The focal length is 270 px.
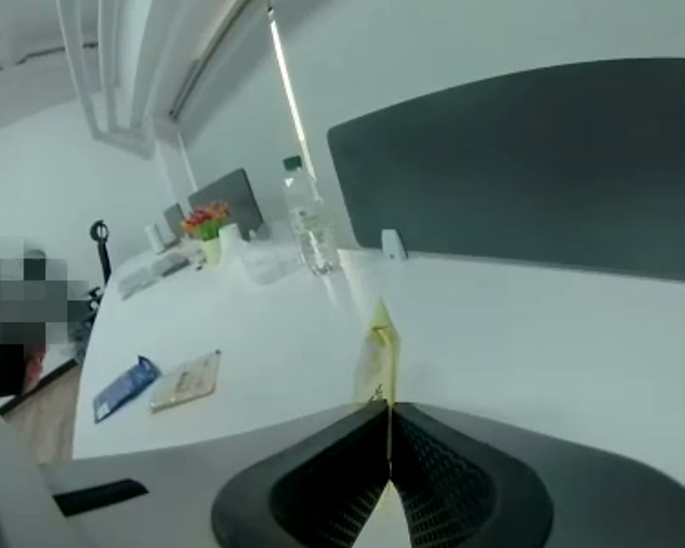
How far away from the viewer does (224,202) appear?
96.7cm

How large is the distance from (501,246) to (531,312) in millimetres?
116

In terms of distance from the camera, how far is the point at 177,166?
223.1 centimetres

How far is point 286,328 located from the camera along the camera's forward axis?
39.2 centimetres

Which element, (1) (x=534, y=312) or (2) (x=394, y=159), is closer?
(1) (x=534, y=312)

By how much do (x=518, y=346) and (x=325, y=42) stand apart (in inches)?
37.81

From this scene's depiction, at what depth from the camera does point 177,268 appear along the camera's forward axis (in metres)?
1.01

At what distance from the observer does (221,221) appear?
0.88 m

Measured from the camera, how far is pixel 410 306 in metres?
0.34

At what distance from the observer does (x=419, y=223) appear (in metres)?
0.42

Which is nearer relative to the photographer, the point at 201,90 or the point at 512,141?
the point at 512,141

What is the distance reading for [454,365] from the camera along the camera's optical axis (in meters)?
0.23

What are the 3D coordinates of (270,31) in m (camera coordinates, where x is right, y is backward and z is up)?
(-0.311, -0.861, 0.919)

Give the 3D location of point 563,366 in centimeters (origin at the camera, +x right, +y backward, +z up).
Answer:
(18.5, -18.2, -8.1)

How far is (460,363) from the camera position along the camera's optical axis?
23.4 cm

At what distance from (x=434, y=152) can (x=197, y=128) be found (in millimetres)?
2068

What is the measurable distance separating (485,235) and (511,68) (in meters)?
0.40

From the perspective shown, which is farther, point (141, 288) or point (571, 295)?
point (141, 288)

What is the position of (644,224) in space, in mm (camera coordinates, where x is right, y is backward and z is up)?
(323, -191, 54)

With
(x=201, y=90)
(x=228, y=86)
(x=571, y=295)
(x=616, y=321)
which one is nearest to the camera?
(x=616, y=321)

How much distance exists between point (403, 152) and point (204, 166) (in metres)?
2.05

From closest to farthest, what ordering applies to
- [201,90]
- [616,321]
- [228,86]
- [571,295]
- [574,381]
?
[574,381]
[616,321]
[571,295]
[228,86]
[201,90]

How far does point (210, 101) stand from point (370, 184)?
1.59 m
